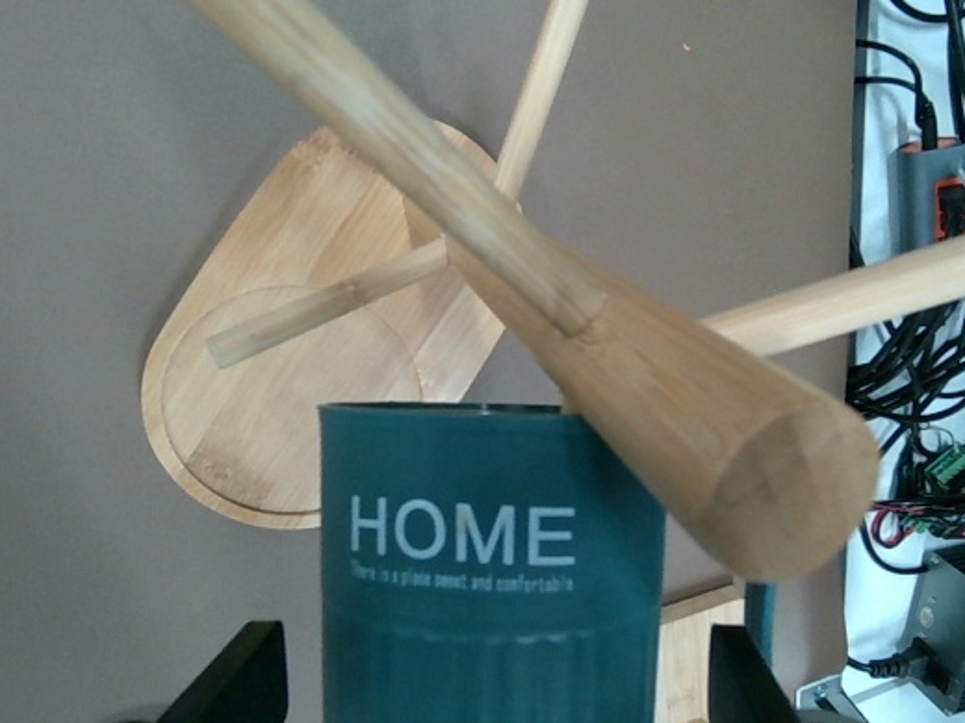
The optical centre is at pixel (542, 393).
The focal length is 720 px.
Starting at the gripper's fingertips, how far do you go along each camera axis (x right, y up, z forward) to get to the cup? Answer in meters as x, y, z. (0.002, 0.036, -0.036)
